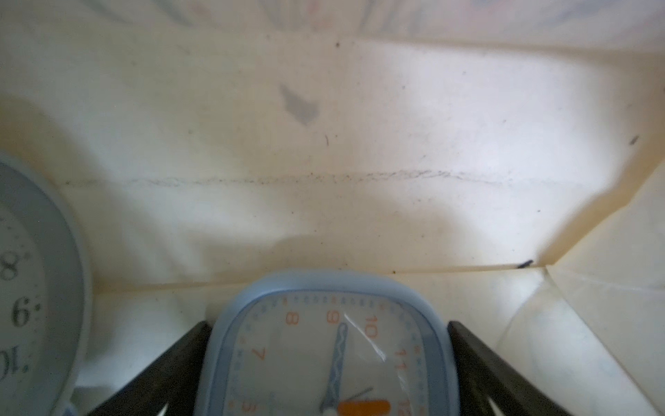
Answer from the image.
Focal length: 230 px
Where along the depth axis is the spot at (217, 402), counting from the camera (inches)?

3 in

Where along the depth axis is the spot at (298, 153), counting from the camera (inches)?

4 in

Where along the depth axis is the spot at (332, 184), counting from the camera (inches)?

4 in

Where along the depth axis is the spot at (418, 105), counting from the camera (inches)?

3 in

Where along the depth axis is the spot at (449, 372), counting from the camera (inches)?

3 in

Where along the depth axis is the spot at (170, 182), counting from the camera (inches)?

4 in

